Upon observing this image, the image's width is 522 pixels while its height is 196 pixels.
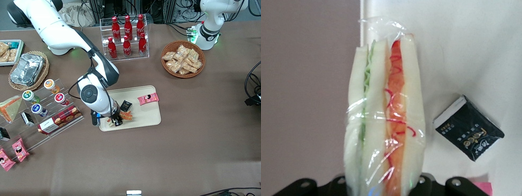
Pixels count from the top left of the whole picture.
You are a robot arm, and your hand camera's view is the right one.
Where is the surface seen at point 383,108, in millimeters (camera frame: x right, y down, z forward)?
(-5, 6, 126)

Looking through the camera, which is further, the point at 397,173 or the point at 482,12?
the point at 482,12

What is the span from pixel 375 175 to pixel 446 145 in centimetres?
20.1

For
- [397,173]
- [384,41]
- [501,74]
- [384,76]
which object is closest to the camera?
[397,173]

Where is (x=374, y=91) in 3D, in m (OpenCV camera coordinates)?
(-0.011, -0.004, 0.134)

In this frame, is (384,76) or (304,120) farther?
(304,120)

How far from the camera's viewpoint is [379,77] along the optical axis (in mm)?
141

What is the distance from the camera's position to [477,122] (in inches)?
9.35

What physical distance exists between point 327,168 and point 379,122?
0.767 ft

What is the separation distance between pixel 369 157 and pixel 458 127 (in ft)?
0.52

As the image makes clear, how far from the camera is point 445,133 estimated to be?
0.811 ft

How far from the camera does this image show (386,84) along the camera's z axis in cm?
13.7

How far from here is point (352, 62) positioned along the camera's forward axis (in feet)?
0.82

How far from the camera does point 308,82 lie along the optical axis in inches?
10.45

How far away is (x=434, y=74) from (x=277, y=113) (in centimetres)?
21.7

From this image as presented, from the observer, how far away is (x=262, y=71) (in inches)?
10.39

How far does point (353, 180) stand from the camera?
10.9 centimetres
